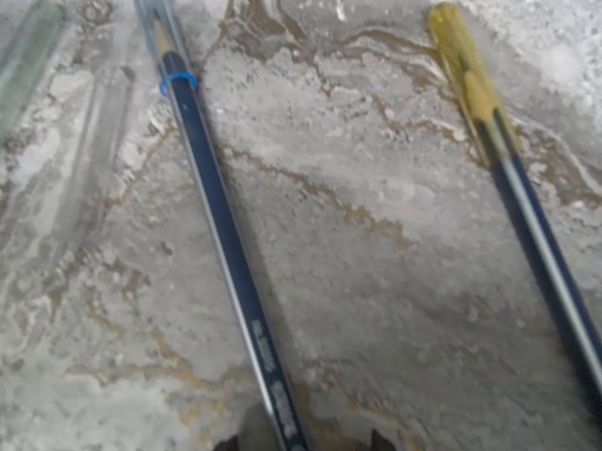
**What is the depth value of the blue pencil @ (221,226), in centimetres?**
approximately 11.0 centimetres

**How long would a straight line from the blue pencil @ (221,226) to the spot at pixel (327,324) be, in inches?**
approximately 1.4 inches

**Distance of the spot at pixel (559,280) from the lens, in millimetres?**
approximately 105 millimetres

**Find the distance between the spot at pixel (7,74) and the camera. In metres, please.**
approximately 0.128 metres

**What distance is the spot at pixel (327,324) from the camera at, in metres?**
approximately 0.106 metres

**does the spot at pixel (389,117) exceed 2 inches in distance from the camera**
yes

